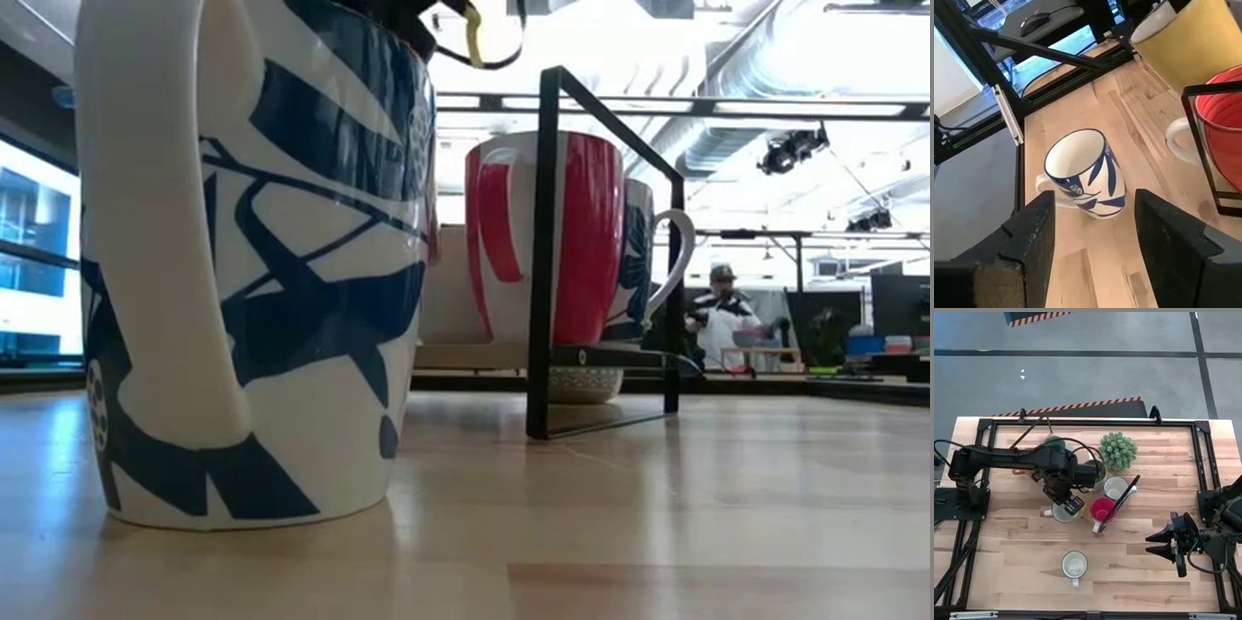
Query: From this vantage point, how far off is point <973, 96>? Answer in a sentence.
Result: I'd say 3.47m.
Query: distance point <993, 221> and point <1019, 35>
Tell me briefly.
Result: Close to 1.31m.
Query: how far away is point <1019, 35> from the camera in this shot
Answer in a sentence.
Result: Its depth is about 1.02m.
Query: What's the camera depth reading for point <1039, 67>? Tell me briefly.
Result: Somewhere near 0.88m.
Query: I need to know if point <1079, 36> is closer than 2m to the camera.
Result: Yes.
